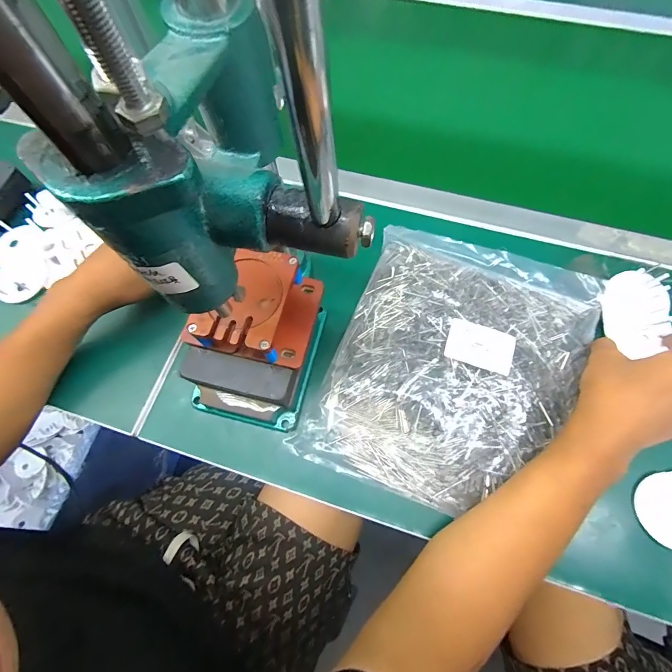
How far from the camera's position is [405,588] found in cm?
29.7

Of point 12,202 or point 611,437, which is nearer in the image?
point 611,437

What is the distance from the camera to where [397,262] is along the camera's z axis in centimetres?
39.8

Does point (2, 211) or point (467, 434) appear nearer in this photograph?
point (467, 434)

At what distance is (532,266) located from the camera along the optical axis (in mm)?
390

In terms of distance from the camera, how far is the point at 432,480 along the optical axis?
32.5 cm

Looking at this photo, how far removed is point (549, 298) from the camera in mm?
379

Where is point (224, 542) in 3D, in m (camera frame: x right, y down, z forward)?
(-0.142, 0.263, 0.451)

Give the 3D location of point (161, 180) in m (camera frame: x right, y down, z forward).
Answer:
(-0.062, -0.055, 0.125)

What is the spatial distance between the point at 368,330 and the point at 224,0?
0.267 metres

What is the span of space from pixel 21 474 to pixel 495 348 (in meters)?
0.929

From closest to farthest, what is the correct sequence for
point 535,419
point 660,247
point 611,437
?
point 611,437 → point 535,419 → point 660,247

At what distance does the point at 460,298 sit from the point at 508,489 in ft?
0.592

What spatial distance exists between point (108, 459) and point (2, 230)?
0.437 meters

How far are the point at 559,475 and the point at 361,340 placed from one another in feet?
0.658

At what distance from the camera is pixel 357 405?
0.354 meters

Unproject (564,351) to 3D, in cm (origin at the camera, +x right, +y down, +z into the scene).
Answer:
(22.5, 1.5, 34.9)

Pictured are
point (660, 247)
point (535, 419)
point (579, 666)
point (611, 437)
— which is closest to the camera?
point (611, 437)

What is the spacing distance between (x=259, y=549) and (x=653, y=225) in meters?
0.631

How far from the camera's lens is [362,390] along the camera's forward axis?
35.5 cm

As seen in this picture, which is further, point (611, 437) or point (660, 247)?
point (660, 247)

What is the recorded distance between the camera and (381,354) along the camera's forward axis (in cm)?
35.7

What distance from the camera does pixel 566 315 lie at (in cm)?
36.8
